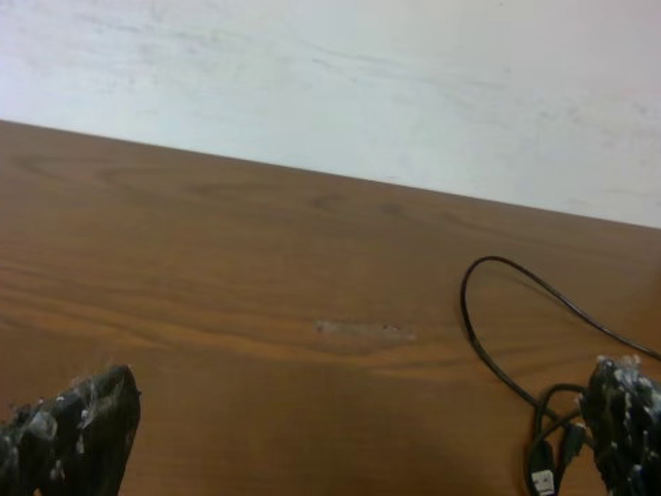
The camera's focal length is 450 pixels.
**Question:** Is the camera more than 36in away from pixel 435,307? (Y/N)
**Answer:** N

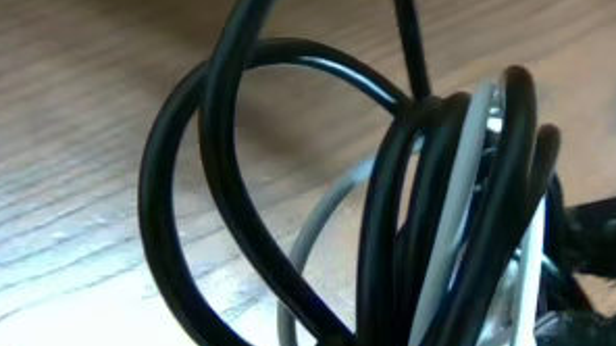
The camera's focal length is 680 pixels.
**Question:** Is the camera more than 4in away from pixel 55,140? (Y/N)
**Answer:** Y

